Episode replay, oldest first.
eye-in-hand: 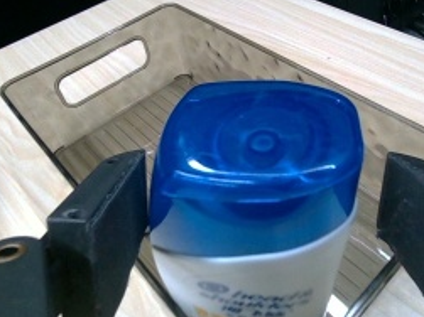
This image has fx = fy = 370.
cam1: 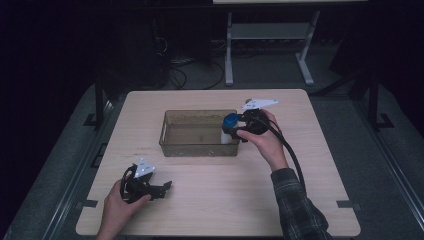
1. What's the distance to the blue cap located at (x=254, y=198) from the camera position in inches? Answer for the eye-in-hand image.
3.5 inches
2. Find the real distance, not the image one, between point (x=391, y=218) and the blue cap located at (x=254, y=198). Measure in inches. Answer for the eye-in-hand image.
1.5 inches
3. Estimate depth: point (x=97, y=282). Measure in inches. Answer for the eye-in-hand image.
2.8 inches
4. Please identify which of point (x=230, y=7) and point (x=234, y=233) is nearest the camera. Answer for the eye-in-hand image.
Point (x=234, y=233)
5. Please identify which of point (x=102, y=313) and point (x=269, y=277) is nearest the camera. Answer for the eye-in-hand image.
Point (x=102, y=313)
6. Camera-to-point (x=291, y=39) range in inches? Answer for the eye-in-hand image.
15.2 inches
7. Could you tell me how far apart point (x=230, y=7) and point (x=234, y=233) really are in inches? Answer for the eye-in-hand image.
16.0 inches
